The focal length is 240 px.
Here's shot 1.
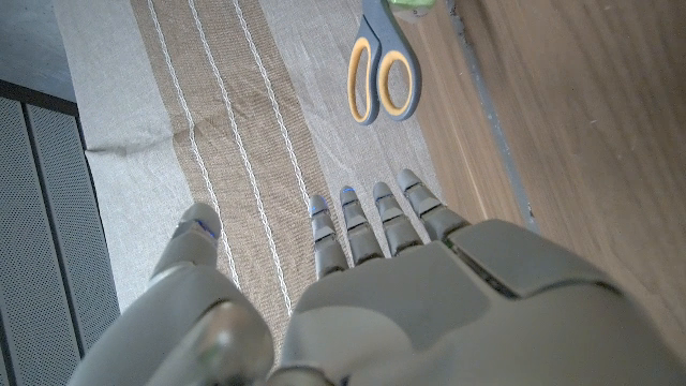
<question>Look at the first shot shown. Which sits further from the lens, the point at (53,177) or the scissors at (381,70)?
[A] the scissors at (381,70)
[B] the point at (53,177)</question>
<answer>B</answer>
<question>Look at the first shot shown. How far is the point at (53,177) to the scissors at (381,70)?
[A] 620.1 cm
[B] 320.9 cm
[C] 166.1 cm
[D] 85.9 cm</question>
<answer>C</answer>
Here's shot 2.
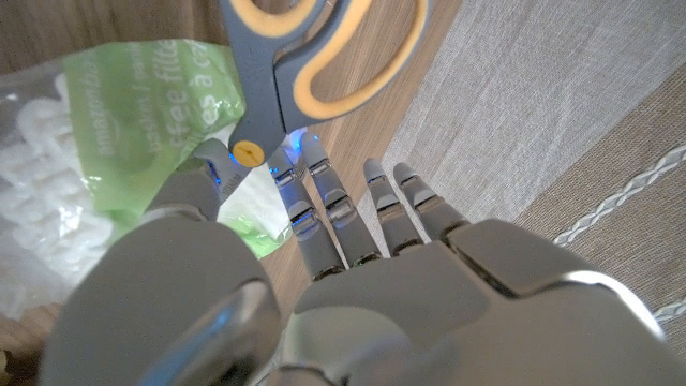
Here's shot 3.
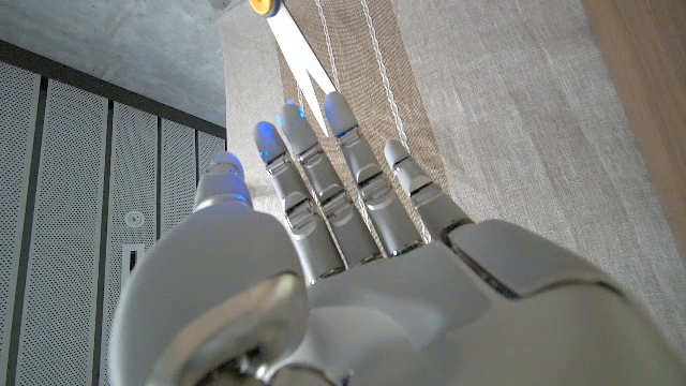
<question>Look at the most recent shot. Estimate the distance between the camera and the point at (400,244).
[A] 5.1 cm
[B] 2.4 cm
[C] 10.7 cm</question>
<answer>C</answer>
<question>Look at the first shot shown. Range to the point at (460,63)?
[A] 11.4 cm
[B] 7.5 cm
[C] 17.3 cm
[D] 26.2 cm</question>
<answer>D</answer>
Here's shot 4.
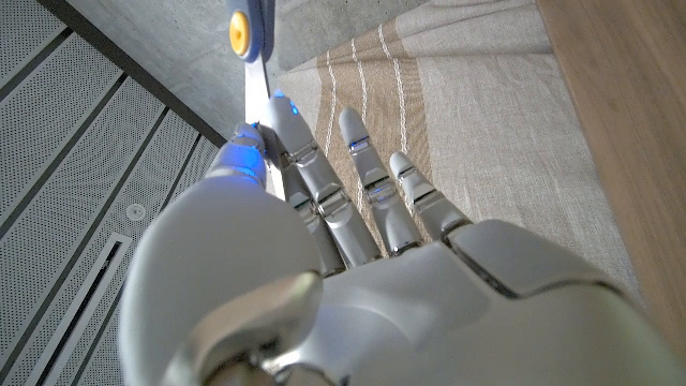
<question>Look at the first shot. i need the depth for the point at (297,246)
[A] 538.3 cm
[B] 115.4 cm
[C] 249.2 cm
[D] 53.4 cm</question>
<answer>D</answer>
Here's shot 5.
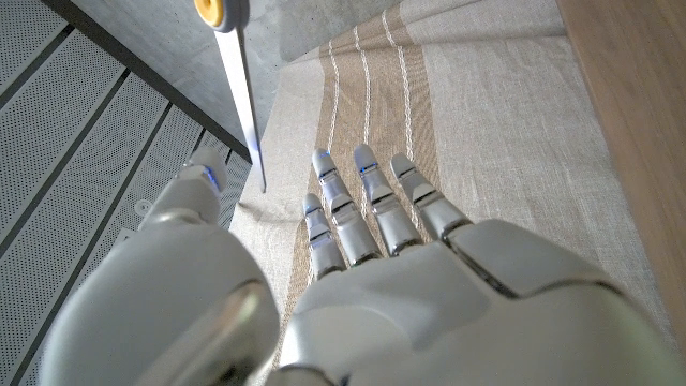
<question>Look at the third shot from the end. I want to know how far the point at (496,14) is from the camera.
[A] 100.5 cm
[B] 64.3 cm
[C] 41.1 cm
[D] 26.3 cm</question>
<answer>C</answer>
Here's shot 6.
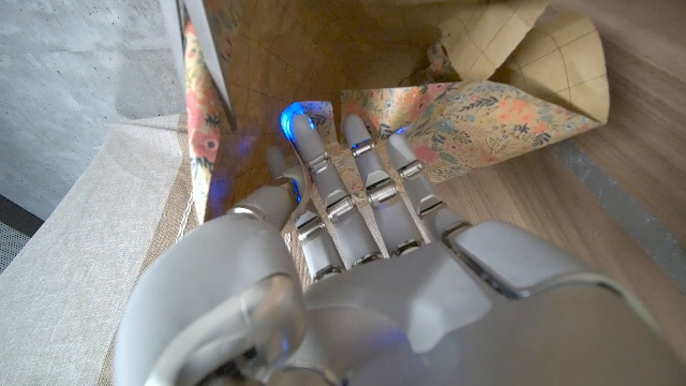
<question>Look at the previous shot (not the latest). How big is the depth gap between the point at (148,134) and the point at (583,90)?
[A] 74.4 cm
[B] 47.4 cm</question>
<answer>A</answer>
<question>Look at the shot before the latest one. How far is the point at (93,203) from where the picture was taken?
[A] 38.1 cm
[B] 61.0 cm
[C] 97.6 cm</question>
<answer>C</answer>
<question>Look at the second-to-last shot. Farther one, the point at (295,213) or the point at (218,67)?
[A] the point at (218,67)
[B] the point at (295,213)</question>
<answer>A</answer>
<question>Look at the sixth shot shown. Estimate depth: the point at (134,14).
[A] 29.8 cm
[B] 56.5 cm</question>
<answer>B</answer>
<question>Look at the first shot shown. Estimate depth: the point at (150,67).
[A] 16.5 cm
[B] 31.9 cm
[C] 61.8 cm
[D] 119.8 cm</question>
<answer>C</answer>
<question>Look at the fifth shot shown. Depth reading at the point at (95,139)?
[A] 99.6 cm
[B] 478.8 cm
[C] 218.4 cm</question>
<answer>A</answer>
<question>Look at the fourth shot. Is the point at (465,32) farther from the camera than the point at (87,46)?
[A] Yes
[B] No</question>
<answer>B</answer>
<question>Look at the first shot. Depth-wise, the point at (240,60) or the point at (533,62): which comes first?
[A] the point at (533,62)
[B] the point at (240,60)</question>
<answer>A</answer>
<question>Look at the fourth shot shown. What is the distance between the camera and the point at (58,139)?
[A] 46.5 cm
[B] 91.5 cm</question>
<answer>B</answer>
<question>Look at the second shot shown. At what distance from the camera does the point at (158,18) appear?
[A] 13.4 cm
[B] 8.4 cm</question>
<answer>A</answer>
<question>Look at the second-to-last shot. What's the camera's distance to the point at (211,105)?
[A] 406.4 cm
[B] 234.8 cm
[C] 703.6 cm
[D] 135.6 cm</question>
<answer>D</answer>
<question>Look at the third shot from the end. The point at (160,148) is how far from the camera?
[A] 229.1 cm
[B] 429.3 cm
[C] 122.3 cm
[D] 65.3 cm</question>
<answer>C</answer>
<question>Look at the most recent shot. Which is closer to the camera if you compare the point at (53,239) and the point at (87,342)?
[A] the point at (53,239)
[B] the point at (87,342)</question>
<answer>B</answer>
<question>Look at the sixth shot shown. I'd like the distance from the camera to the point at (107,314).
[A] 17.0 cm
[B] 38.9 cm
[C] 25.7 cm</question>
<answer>B</answer>
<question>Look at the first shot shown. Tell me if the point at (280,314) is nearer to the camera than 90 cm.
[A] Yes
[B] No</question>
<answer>A</answer>
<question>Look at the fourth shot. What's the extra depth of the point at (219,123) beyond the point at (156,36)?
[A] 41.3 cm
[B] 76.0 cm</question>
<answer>A</answer>
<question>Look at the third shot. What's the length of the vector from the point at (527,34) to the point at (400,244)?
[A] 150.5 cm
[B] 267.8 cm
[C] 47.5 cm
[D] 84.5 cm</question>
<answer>C</answer>
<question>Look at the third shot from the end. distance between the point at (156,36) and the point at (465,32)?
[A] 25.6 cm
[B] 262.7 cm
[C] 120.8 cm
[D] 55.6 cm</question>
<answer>C</answer>
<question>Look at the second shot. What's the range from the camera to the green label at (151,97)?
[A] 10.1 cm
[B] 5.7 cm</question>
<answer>A</answer>
